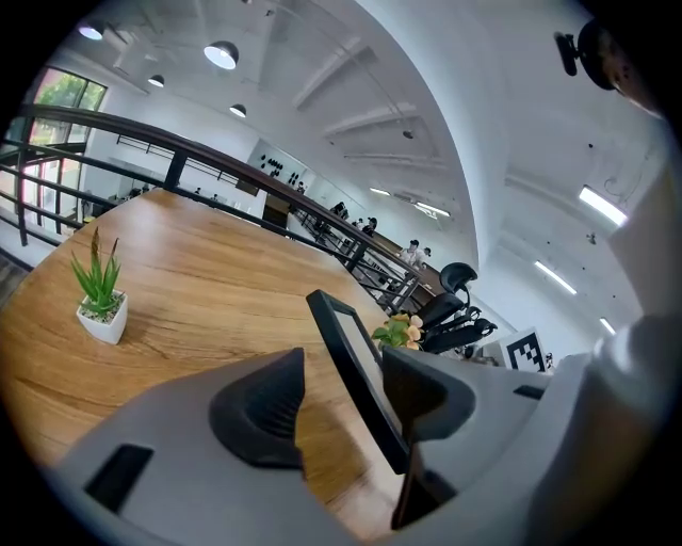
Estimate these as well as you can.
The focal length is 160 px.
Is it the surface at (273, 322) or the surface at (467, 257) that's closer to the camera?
surface at (273, 322)

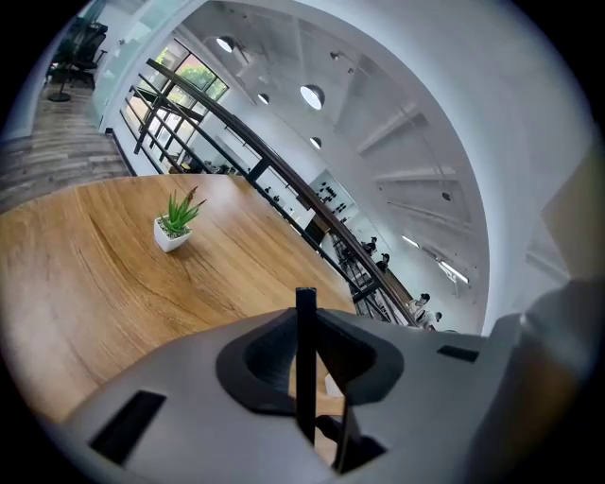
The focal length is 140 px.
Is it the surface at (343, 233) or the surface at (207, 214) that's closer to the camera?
surface at (207, 214)

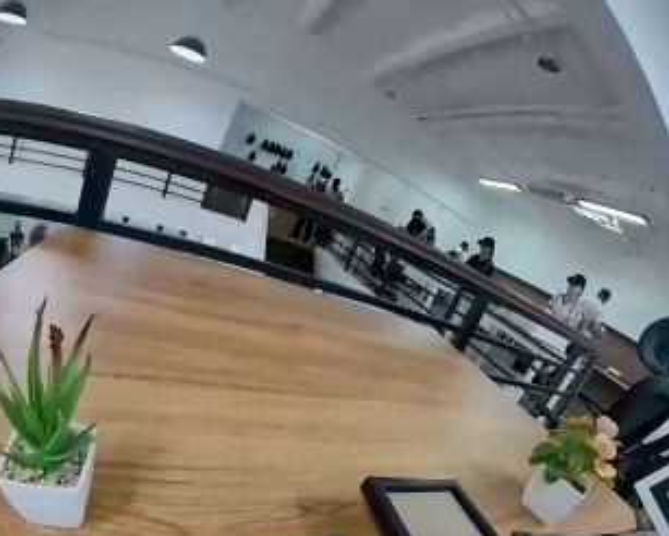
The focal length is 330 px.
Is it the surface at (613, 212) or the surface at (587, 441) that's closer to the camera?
surface at (587, 441)

